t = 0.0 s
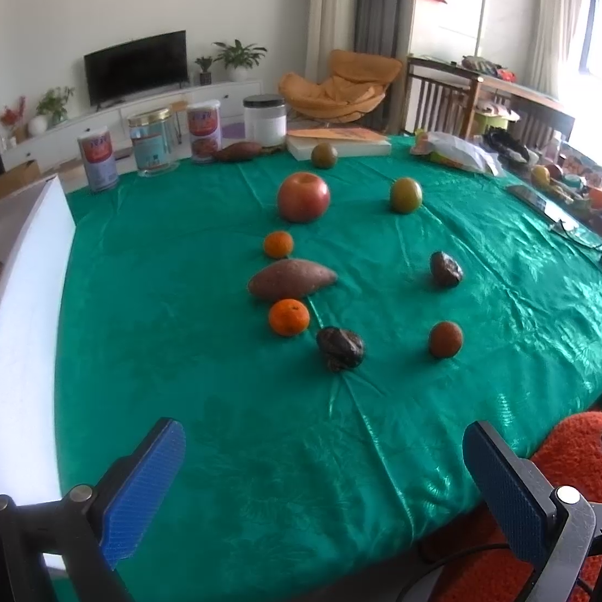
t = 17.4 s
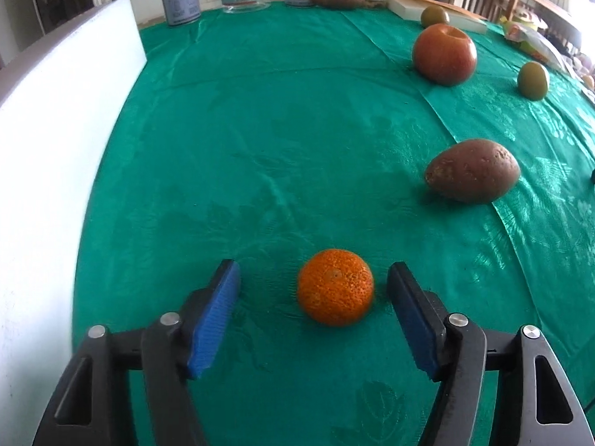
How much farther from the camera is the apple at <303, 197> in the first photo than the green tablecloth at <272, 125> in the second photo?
0.201 m.

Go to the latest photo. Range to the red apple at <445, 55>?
About 0.202 m.

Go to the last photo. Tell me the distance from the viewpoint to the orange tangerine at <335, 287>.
About 0.097 m.

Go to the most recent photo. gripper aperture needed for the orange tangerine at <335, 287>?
About 0.031 m.

